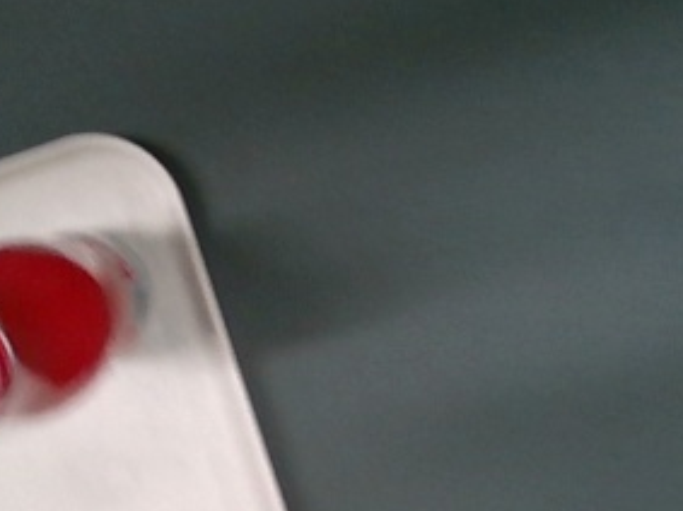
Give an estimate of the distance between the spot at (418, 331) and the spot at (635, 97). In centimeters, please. ~12.1 cm
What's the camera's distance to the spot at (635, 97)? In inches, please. ~15.0 in
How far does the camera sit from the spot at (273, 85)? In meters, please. ~0.363 m
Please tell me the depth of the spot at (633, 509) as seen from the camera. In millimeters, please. ~390 mm
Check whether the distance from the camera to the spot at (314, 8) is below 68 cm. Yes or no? yes
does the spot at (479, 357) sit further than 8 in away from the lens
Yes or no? yes
